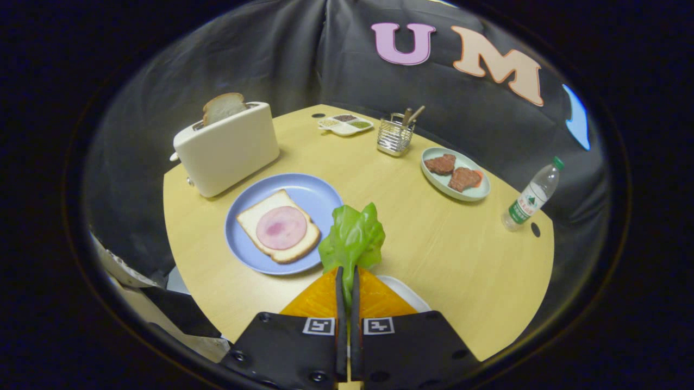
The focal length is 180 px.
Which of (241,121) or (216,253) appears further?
(241,121)

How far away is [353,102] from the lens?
0.799m

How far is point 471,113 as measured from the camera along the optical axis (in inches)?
18.02

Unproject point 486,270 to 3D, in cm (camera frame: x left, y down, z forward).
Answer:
(-25.3, 15.6, 22.1)

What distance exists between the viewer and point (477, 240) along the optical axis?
27.1 cm

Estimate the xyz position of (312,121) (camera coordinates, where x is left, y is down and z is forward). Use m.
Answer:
(0.132, -0.324, 0.621)

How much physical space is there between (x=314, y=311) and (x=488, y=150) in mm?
744

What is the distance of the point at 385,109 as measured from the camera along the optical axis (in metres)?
0.721

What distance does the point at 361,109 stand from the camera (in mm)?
800

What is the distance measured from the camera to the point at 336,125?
557 millimetres

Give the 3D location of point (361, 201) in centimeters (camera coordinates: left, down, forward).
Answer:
(-2.7, 1.5, 34.3)

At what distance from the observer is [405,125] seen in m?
0.369

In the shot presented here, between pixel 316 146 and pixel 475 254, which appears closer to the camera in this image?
pixel 475 254

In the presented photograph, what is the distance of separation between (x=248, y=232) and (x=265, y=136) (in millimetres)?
242

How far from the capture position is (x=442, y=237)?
11.07 inches

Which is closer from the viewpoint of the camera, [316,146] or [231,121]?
[231,121]

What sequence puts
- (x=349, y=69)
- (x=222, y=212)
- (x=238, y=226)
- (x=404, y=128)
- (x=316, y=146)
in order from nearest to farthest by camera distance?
1. (x=238, y=226)
2. (x=222, y=212)
3. (x=404, y=128)
4. (x=316, y=146)
5. (x=349, y=69)

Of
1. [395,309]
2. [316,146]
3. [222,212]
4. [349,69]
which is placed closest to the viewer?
[395,309]

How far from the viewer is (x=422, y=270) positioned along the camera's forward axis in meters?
0.239

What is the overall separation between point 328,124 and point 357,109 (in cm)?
36.1

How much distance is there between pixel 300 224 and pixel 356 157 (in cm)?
26.5

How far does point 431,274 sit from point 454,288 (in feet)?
0.171

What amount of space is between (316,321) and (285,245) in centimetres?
18.8
